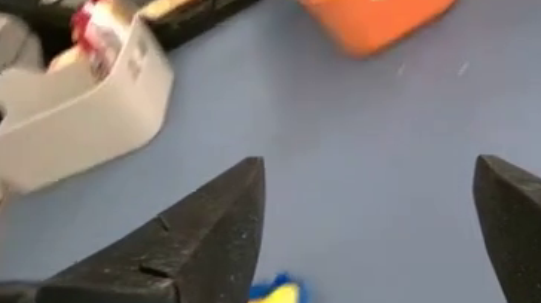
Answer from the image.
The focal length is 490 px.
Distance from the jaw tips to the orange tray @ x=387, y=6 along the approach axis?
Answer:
29 cm forward.
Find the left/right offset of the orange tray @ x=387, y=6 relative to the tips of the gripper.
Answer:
For the orange tray @ x=387, y=6: 3 cm right.
